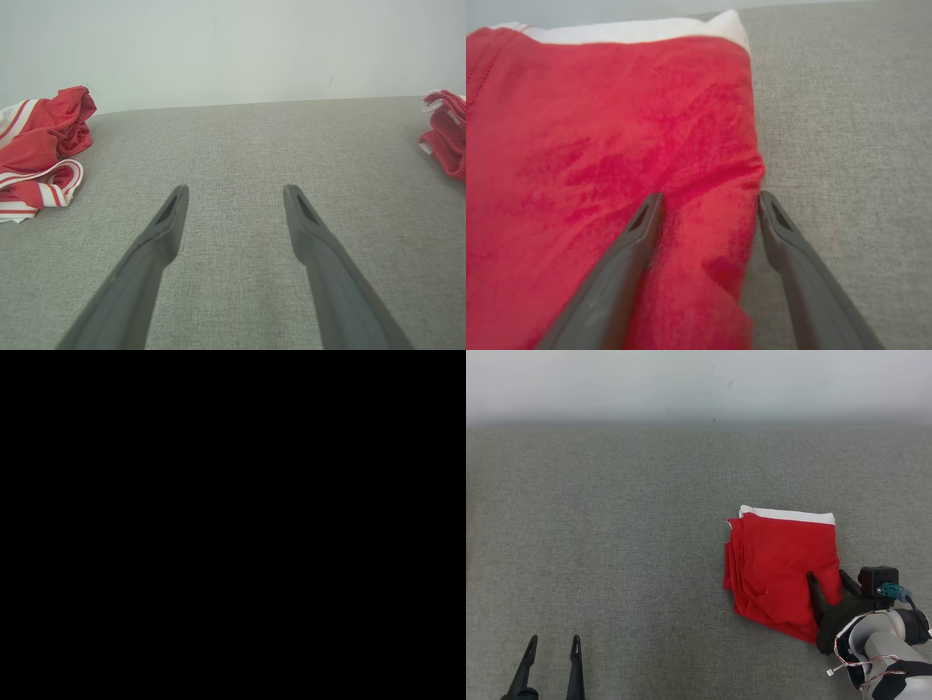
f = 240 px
* **distance camera to pixel (815, 283) (centimeters):** 6.3
* **pixel (842, 71) depth value (centimeters):** 15.1
* **dist pixel (863, 253) to pixel (832, 96) (centimeters):** 9.5
* **camera-to-pixel (832, 70) distance (centimeters):** 15.4
* **pixel (832, 96) distance to camera (centimeters):** 13.8
* **sensor-to-pixel (909, 154) distance (centimeters):** 10.5
